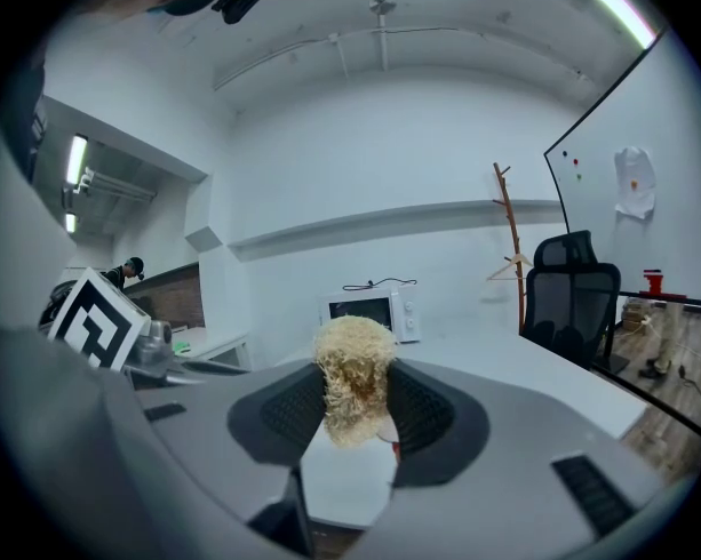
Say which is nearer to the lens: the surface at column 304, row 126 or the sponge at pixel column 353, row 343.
sponge at pixel column 353, row 343
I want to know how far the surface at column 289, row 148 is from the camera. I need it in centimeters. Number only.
115.5
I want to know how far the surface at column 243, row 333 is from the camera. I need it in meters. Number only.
1.140
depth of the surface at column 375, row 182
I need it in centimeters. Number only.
102.9
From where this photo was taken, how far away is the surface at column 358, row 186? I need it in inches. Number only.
41.4
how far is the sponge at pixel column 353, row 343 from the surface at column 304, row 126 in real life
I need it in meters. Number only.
1.726
